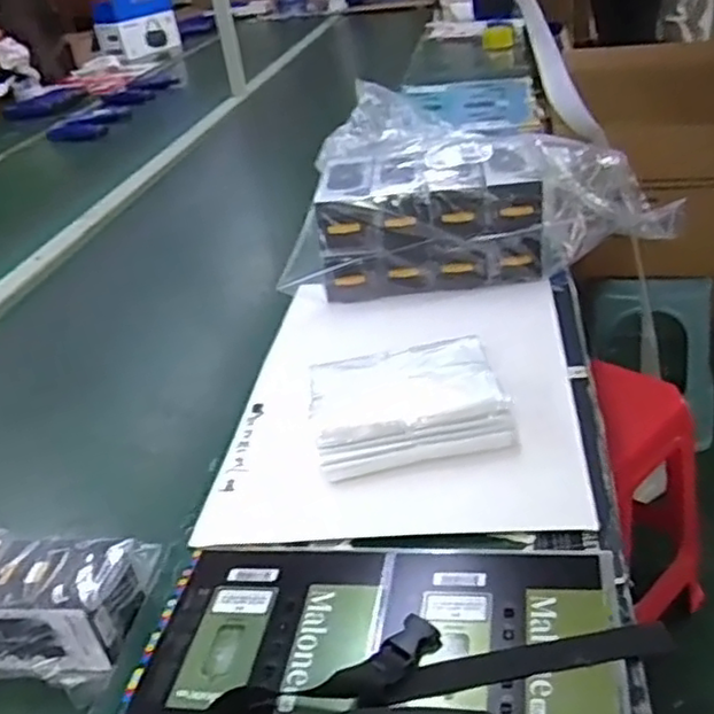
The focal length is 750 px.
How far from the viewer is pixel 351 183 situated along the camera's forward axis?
113.2 cm

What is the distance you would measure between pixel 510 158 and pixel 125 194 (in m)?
1.013

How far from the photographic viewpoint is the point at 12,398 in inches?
43.43

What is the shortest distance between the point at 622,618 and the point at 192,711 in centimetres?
32.5

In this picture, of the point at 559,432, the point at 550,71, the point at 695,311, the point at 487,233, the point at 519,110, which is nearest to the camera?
the point at 559,432

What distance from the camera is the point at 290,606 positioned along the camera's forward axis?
0.612 meters

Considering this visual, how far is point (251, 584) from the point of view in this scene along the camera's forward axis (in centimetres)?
64.2

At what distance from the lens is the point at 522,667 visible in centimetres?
52.8

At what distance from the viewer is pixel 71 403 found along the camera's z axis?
43.08 inches

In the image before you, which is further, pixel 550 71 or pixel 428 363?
pixel 550 71

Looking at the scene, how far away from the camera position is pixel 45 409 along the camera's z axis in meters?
1.084

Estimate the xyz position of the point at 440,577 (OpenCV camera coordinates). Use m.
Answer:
(0.070, 0.184, 0.611)

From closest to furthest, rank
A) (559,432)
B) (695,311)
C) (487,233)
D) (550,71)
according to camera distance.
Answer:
(559,432) → (487,233) → (550,71) → (695,311)

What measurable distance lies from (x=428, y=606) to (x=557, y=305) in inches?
21.15

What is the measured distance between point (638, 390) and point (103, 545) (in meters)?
0.880

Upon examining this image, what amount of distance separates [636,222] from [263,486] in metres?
0.704

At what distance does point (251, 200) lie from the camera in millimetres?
2097

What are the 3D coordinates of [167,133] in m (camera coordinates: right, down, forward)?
(-0.592, -0.699, 2.482)

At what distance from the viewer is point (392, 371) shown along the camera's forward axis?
803mm

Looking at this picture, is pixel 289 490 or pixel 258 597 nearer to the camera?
pixel 258 597

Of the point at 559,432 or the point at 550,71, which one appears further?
the point at 550,71

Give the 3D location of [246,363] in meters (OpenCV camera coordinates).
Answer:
(-0.157, 0.011, 1.098)

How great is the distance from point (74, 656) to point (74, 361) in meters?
0.653
